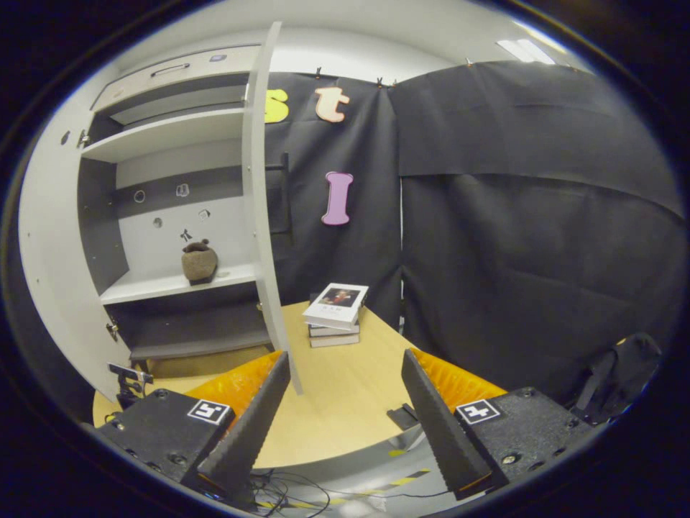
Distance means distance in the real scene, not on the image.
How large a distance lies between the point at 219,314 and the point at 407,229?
3.558ft

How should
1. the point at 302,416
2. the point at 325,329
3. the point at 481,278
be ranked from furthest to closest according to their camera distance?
the point at 481,278
the point at 325,329
the point at 302,416

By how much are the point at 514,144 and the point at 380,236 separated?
905 mm

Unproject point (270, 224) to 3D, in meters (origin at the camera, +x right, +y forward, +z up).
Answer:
(-0.357, 1.054, 0.192)

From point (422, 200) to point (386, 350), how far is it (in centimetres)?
86.5

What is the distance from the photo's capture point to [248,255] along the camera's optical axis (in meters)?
0.703

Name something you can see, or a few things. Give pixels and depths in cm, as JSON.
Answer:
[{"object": "shoe cabinet", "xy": [169, 216], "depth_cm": 61.0}]

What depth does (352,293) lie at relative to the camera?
885 mm

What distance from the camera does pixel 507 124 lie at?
0.561 metres

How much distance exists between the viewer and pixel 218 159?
0.635 m

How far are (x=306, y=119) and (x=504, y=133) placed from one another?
36.32 inches

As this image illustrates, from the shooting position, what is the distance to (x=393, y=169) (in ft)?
3.932

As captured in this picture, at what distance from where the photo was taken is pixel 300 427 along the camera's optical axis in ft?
1.247

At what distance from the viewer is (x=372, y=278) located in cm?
136.3

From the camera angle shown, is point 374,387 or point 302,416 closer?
point 302,416

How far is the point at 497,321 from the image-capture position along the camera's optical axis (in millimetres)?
833

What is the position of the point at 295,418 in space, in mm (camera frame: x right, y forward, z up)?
(-117, 408, -424)

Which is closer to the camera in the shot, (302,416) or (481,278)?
(302,416)
